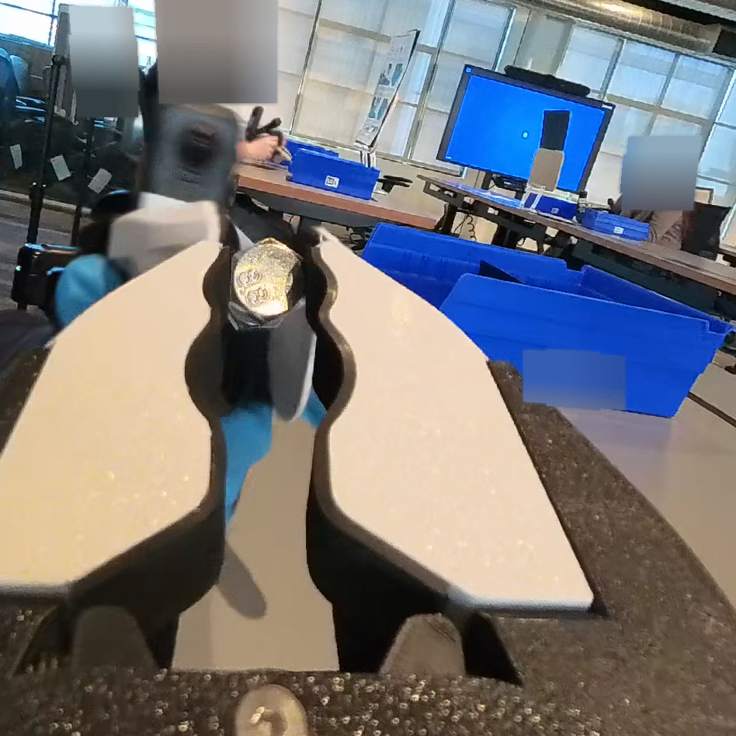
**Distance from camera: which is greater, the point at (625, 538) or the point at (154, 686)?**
The point at (625, 538)

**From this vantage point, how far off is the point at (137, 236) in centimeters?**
17.6 centimeters

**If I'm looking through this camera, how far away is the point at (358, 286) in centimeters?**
11.2 centimeters

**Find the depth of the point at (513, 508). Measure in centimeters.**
8.0 centimeters

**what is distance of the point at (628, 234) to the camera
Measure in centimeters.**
347.6 centimeters

